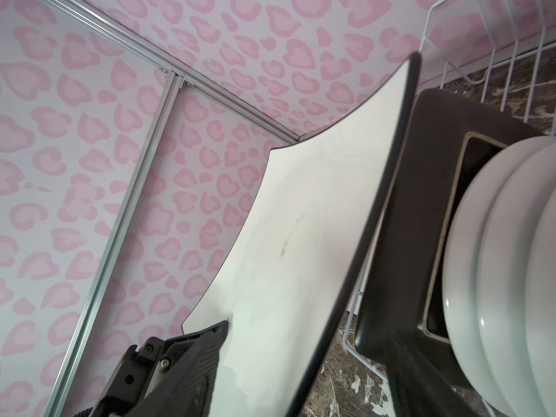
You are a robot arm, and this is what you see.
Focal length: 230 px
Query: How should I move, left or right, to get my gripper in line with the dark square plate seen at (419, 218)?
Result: That's right.
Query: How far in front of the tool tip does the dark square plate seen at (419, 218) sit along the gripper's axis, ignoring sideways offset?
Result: It's 0.082 meters.
